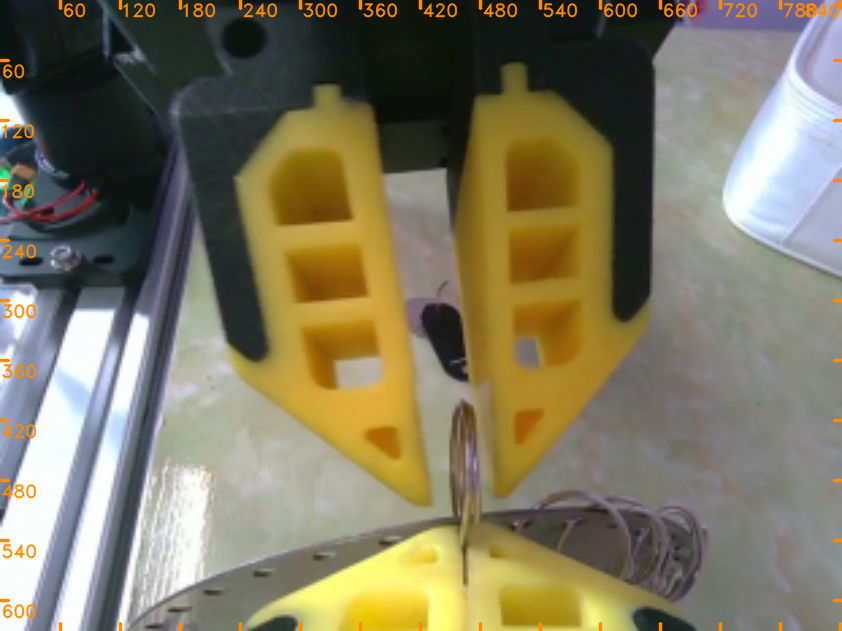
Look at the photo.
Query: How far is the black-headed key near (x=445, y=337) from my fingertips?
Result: 19.7 centimetres.
